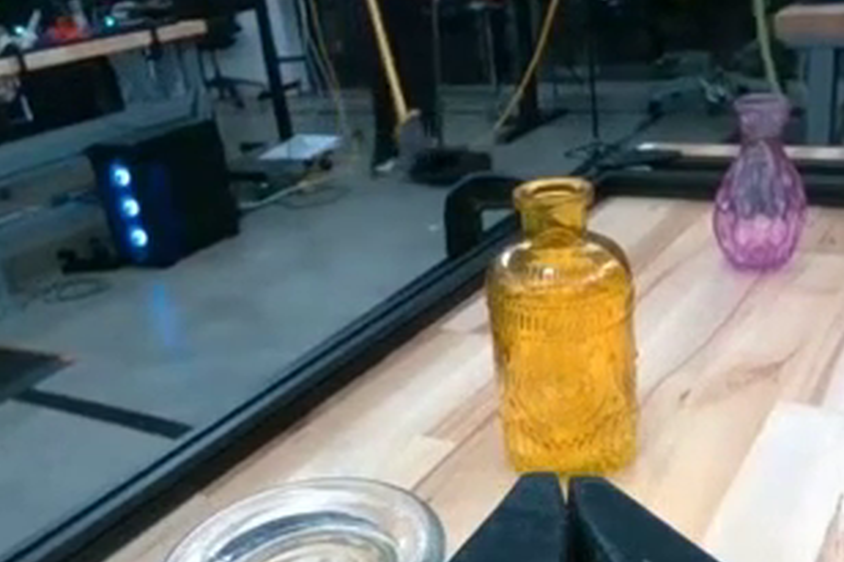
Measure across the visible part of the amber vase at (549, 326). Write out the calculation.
Actual size ≈ 5.9 cm
Edge pixels: (495, 329), (632, 323)
Size in the image = √((632 − 495)² + (329 − 323)²) = 137 px
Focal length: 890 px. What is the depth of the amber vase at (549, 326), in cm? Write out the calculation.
Depth = focal length × actual size / size in the image = 890 × 5.9 / 137 = 38.3 cm
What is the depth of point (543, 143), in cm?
476.4
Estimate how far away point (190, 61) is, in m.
3.602
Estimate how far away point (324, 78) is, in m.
5.352
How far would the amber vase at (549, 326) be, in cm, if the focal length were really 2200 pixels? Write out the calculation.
Depth = focal length × actual size / size in the image = 2200 × 5.9 / 137 = 94.7 cm
